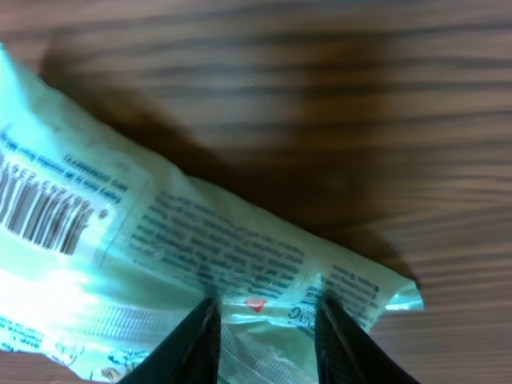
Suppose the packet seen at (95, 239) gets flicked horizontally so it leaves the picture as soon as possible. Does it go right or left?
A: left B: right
A
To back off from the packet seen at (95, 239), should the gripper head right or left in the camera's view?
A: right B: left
A
